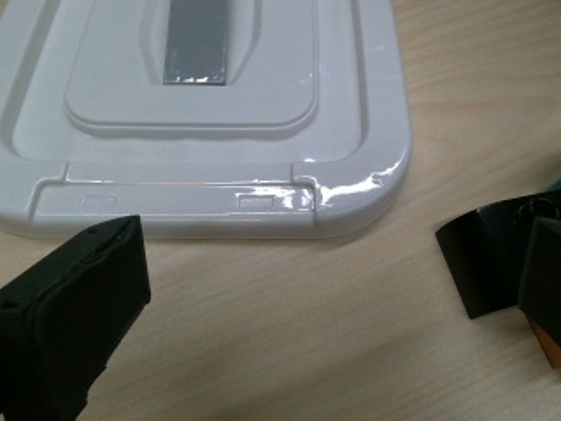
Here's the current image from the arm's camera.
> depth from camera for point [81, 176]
The depth of point [81, 176] is 13.5 cm.
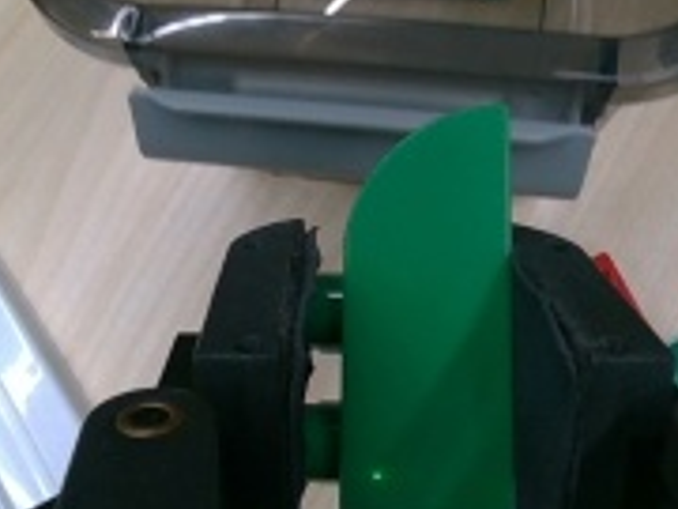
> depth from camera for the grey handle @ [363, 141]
The depth of the grey handle @ [363, 141] is 16.2 cm.
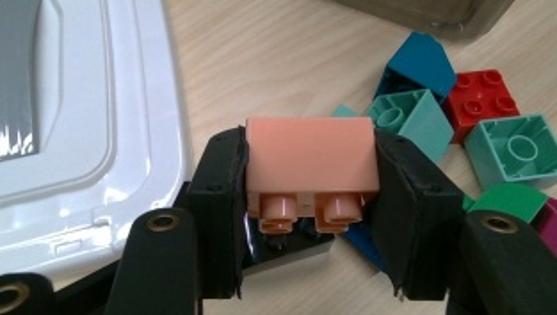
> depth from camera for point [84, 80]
The depth of point [84, 80] is 21.1 cm.
